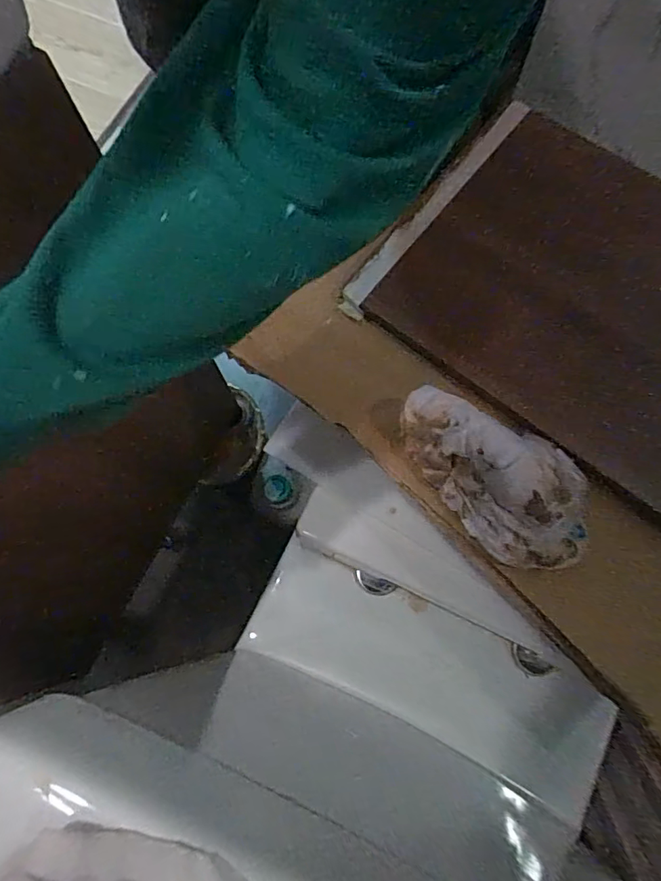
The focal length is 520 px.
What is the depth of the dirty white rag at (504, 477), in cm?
42.2
